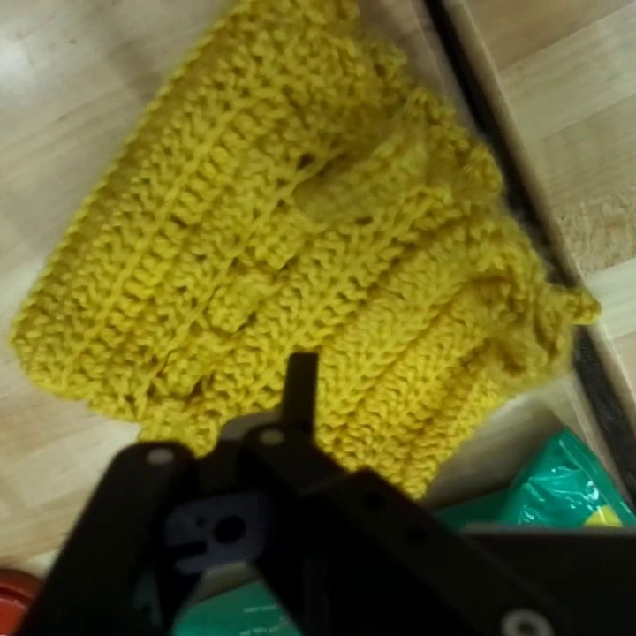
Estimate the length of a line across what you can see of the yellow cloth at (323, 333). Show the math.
Actual size ≈ 16.1 cm
Edges: (138, 130), (441, 462)
Apparent size = √((441 − 138)² + (462 − 130)²) = 449 px
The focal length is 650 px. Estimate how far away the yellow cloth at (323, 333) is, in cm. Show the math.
Distance from the camera = focal length × actual size / apparent size = 650 × 16.1 / 449 = 23.3 cm
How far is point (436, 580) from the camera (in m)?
0.076
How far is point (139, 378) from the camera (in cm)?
23.6
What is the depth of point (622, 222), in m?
0.231
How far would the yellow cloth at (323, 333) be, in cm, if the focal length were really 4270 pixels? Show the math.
Distance from the camera = focal length × actual size / apparent size = 4270 × 16.1 / 449 = 153.1 cm
